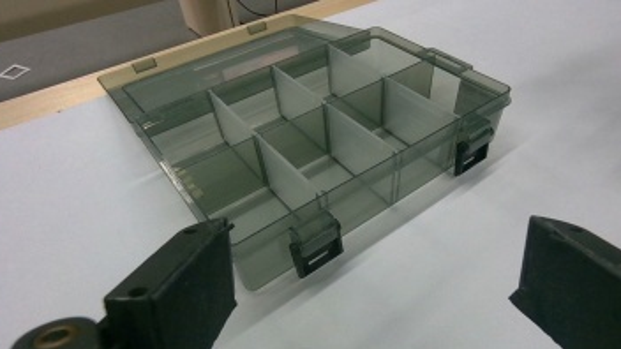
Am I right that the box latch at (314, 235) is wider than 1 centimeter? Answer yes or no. Yes
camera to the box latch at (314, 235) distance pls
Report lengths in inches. 7.1 inches
